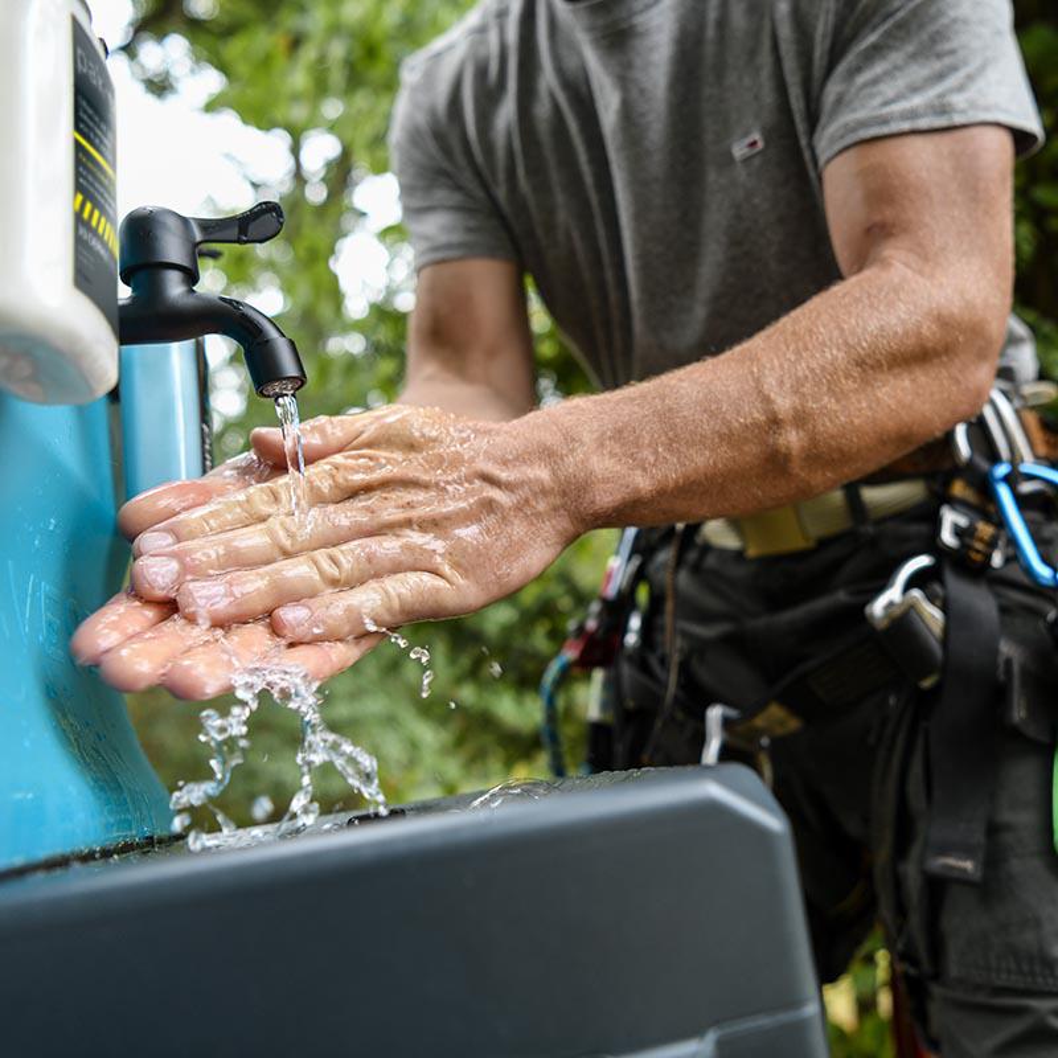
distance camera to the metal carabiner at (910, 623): 1434 mm
